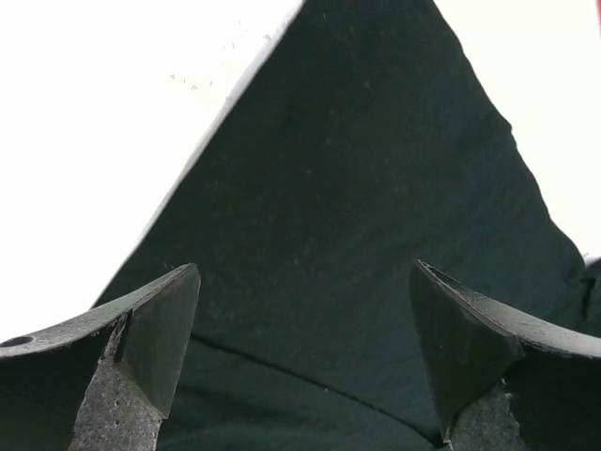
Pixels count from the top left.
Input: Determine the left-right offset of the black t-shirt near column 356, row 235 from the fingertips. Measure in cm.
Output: Right 4 centimetres
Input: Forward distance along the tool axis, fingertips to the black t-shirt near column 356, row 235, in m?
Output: 0.08 metres
